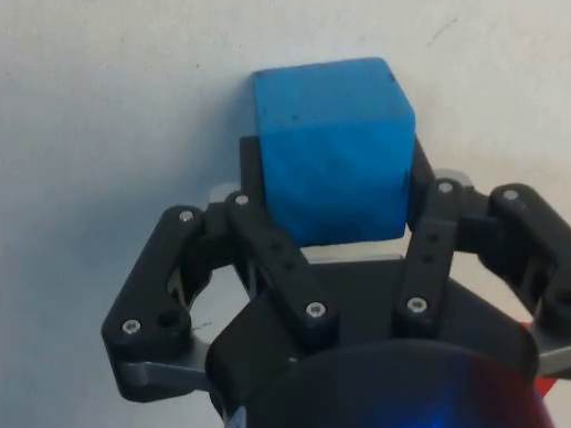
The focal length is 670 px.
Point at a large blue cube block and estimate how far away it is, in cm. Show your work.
Location: (336, 121)
Opposite edges: (262, 161), (413, 144)
Apparent size = sqrt((413 - 262)^2 + (161 - 144)^2) = 152 px
Physical size: about 4.7 cm
Distance from the camera = focal length * physical size / apparent size = 670 * 4.7 / 152 = 20.7 cm
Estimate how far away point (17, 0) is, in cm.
23.7
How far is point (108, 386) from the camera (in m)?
0.358
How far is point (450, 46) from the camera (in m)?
0.256
